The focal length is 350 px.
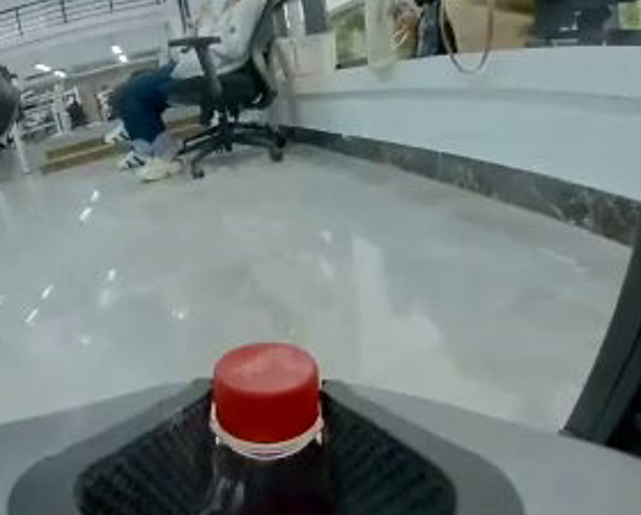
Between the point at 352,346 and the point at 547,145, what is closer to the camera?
the point at 352,346

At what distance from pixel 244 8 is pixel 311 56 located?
504 millimetres

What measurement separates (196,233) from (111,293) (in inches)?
12.27

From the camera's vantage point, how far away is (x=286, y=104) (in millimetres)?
2001

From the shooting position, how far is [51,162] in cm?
250.2

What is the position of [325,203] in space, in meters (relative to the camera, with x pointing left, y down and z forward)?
(-0.016, -0.160, 1.026)

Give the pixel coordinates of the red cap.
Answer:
[267, 396]

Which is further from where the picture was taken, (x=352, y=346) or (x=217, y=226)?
(x=217, y=226)

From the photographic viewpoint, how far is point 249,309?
0.58 m

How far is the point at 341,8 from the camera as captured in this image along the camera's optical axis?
5.599ft

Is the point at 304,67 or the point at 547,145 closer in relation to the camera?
the point at 547,145

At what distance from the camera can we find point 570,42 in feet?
2.08

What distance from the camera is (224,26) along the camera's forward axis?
136.6 centimetres

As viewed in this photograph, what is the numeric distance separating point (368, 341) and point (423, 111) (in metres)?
0.82

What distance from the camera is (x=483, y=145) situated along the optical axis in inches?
34.41

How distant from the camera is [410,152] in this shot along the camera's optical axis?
1.17 metres

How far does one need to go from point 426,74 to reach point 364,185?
397 mm

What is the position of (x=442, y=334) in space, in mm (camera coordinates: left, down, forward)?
(-171, 109, 486)
